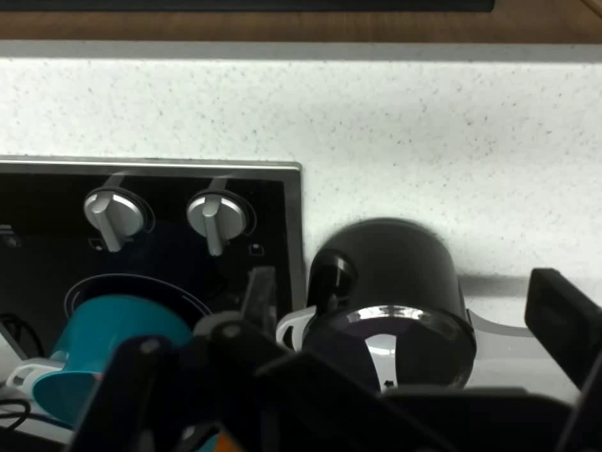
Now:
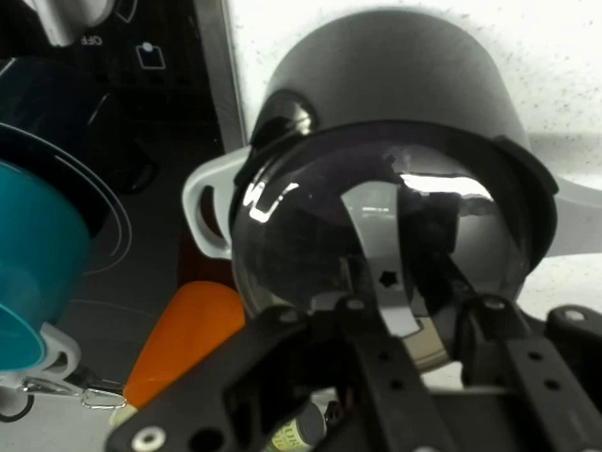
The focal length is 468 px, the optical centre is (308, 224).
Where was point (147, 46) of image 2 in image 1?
[255, 246]
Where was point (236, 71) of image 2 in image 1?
[304, 255]
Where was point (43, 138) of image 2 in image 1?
[177, 287]
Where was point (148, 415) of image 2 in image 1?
on the gripper
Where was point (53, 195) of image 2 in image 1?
[179, 320]
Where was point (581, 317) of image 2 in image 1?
on the gripper
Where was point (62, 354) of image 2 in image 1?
hidden
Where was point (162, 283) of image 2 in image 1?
hidden
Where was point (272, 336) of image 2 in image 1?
on the gripper
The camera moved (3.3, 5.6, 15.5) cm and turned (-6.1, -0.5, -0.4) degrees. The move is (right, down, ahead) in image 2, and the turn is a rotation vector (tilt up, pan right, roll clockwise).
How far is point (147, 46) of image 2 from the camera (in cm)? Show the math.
Match in image 1: (255, 246)
Lens distortion: small
Corrected for the turn = (255, 246) rotated by (6.1, 0.5, 0.4) degrees = (259, 196)
Disparity in y = 196 - 46 = 150 px
Pixels from centre = 196 - 224 = -28 px
Depth = (focal length * move down - pixels from centre * move ahead) / disparity = (468 * 5.6 - (-28) * 15.5) / 150 = (2620.8 - (-434)) / 150 = 3054.8 / 150 = 20.4 cm
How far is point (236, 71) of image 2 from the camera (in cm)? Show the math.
Match in image 1: (304, 255)
Lens distortion: small
Corrected for the turn = (304, 255) rotated by (6.1, 0.5, 0.4) degrees = (308, 205)
Disparity in y = 205 - 71 = 134 px
Pixels from centre = 205 - 224 = -19 px
Depth = (focal length * move down - pixels from centre * move ahead) / disparity = (468 * 5.6 - (-19) * 15.5) / 134 = (2620.8 - (-294.5)) / 134 = 2915.3 / 134 = 21.8 cm
